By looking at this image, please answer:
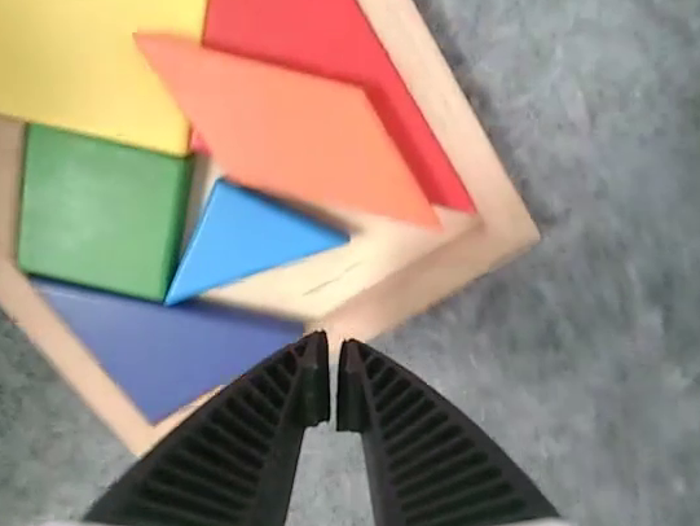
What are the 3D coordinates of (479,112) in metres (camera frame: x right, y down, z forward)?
(0.031, -0.037, 0.140)

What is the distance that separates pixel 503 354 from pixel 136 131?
10.8cm

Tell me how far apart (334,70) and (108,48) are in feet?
0.16

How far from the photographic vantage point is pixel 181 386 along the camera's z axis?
6.05 inches

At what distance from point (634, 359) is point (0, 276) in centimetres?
16.4

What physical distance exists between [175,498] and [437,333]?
0.09m

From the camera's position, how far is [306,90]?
0.419 feet

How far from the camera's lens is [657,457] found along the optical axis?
0.546ft

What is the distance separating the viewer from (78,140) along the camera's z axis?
0.14 metres

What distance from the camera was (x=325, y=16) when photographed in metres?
0.13

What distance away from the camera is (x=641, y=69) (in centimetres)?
13.7

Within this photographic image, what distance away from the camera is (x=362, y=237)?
148mm

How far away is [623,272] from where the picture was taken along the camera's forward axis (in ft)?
0.49

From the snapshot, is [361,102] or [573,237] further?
[573,237]

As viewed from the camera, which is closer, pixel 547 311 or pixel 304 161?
pixel 304 161

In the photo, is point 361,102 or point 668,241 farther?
point 668,241

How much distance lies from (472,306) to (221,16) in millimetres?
92

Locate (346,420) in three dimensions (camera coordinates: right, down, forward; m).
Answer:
(-0.001, 0.032, 0.118)

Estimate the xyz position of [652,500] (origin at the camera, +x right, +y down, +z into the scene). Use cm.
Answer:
(9.1, 7.1, 17.1)

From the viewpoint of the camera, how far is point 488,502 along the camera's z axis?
8.4 centimetres

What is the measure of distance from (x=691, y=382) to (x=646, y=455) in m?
0.03
